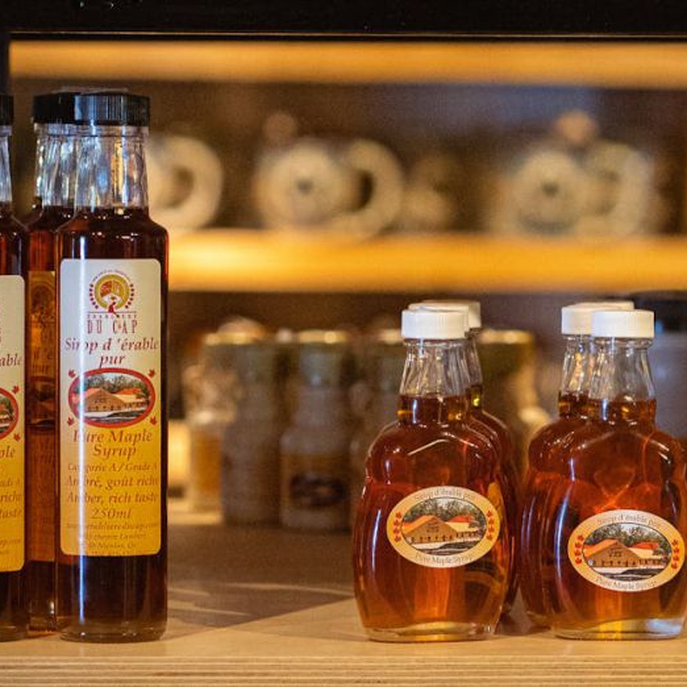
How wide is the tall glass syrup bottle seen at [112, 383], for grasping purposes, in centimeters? 4.4
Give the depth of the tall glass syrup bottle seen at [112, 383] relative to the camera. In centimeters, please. 103.3
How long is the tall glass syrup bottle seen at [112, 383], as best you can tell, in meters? 0.235
